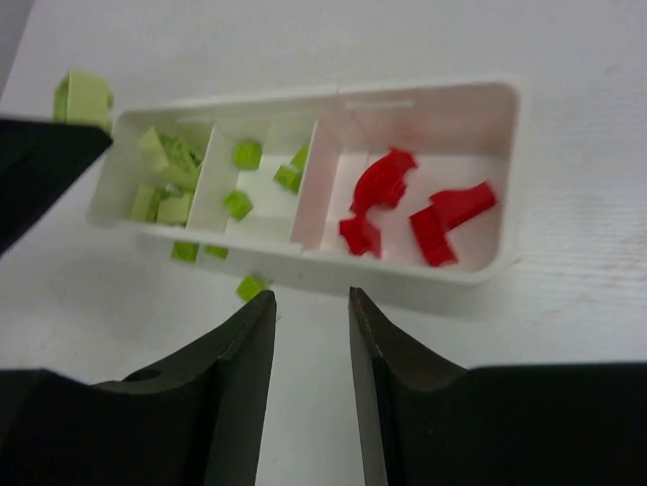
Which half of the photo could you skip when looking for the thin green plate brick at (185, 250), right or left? Right.
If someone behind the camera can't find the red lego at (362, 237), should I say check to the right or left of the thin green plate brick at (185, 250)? Right.
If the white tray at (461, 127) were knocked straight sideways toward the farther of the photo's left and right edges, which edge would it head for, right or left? Left.
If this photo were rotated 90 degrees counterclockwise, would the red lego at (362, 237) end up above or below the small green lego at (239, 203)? Above.
